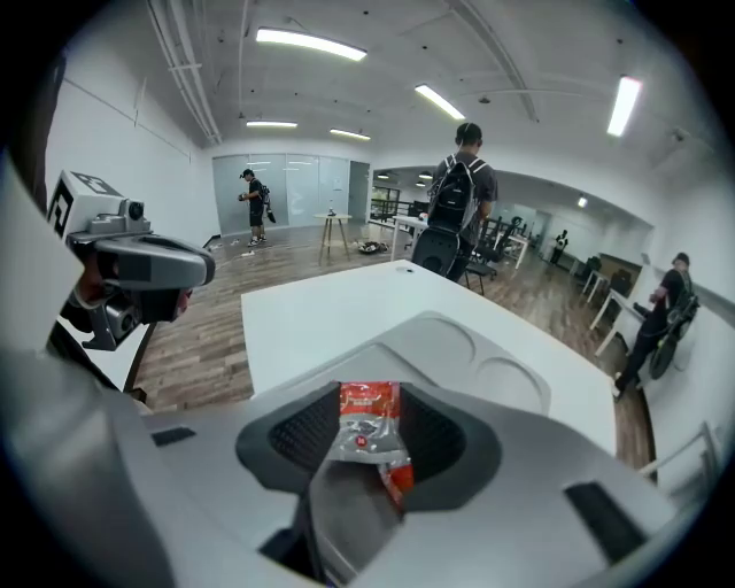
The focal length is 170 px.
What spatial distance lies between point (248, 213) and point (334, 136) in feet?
11.555

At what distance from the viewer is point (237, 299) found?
1.626m

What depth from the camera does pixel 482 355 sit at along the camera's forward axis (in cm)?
17.1

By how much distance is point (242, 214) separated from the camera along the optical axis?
13.141 ft

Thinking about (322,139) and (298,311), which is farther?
(322,139)

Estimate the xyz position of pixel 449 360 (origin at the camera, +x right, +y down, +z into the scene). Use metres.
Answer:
(0.086, 0.068, 0.169)

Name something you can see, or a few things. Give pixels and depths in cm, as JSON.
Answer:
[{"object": "backpack", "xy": [458, 190], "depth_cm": 98.7}]

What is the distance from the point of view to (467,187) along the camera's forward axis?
3.075 ft

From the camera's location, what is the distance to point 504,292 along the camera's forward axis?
225.0 centimetres

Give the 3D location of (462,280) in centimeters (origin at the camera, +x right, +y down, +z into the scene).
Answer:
(139.9, -23.2, 240.6)

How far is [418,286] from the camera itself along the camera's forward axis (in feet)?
1.659

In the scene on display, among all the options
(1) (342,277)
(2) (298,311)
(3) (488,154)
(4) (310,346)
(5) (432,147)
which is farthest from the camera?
(5) (432,147)

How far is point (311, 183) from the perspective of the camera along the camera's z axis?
183.74 inches

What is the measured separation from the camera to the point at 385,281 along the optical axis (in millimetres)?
513

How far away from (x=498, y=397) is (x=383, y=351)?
125 mm

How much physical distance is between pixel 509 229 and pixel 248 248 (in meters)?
4.738

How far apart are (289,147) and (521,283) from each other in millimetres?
6657
